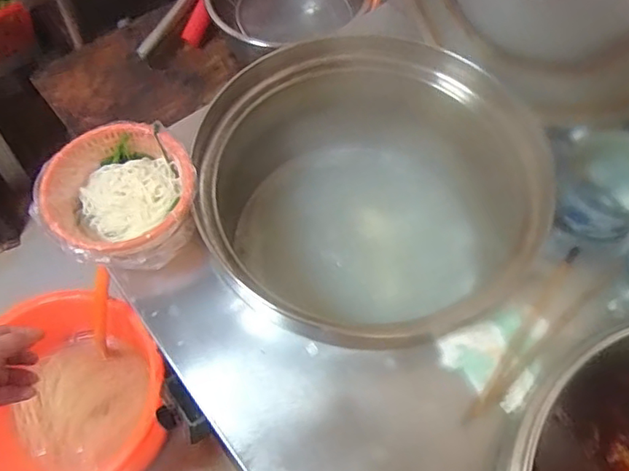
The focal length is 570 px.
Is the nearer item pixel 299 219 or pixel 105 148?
pixel 105 148

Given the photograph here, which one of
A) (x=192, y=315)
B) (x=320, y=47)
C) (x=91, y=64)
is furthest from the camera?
(x=91, y=64)

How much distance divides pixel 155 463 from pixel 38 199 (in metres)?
0.893

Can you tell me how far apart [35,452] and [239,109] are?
0.940 metres

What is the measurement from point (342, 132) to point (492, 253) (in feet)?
1.039

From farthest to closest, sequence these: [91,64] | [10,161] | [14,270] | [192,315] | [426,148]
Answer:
[14,270] → [10,161] → [91,64] → [426,148] → [192,315]

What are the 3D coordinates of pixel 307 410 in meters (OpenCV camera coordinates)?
(-0.008, 0.196, 0.649)

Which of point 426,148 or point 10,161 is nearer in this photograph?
point 426,148

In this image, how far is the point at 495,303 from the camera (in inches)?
27.27

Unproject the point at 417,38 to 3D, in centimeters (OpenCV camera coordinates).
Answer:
(15.2, -29.1, 84.4)

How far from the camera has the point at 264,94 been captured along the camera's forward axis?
0.859 m

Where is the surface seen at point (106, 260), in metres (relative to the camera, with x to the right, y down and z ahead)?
(-0.247, 0.029, 0.677)

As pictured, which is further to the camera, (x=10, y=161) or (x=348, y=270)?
(x=10, y=161)

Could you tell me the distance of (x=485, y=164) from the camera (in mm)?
934

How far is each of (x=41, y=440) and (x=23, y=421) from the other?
0.192ft

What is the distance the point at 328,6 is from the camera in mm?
1100

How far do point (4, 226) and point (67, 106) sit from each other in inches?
29.75

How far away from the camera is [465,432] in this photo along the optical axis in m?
0.628

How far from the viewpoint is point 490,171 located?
93.2 centimetres

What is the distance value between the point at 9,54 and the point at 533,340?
1.318 m

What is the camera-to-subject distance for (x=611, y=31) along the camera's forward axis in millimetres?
678

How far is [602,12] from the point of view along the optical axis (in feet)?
2.225

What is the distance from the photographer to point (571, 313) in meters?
0.679
